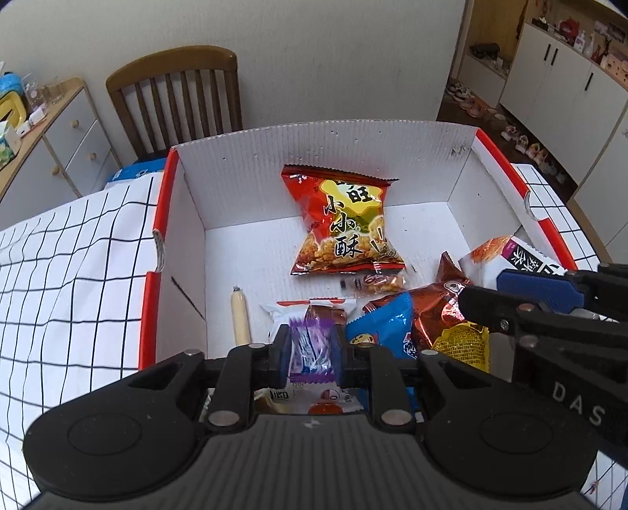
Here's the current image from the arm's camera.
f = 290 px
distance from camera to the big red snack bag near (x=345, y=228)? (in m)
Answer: 0.224 metres
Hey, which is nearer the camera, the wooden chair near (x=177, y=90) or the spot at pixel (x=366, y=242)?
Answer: the spot at pixel (x=366, y=242)
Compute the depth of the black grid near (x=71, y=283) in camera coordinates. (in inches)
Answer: 9.5 inches
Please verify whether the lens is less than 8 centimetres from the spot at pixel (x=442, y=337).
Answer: no
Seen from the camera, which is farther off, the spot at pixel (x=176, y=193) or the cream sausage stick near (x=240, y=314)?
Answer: the cream sausage stick near (x=240, y=314)
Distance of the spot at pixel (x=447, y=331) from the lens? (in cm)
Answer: 17.6 centimetres
